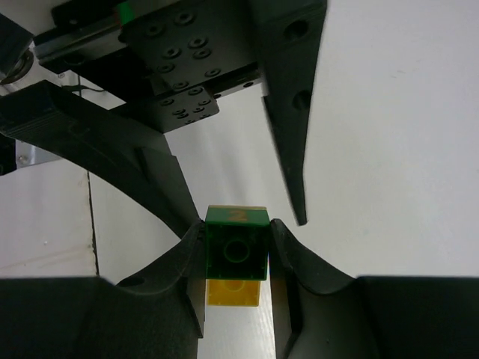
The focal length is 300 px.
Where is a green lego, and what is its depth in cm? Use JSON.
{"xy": [238, 231], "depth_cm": 14.0}
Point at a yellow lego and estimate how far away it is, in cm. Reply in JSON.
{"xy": [238, 293], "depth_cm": 14.8}
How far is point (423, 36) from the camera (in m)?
0.46
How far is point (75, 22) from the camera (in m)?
0.09
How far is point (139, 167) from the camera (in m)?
0.12
